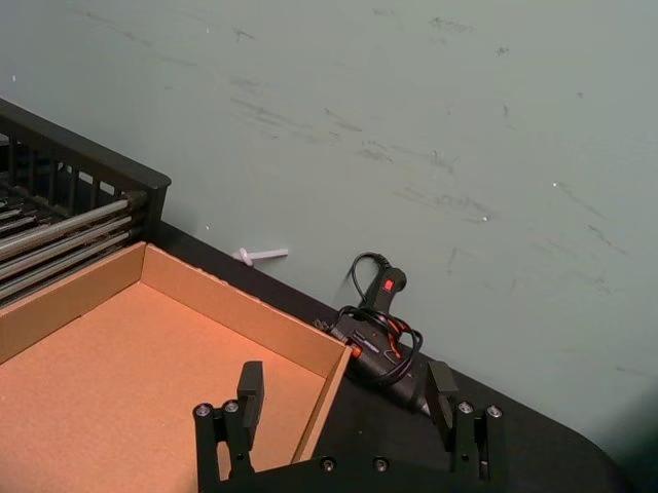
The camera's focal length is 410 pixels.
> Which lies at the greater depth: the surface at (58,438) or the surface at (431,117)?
The surface at (431,117).
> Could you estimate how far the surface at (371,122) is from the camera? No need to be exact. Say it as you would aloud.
Fifteen inches.
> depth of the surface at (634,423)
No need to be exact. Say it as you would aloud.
Sixteen inches.
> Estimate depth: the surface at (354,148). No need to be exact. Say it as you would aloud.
Fifteen inches.
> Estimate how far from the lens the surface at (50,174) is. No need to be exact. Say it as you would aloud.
Fourteen inches.
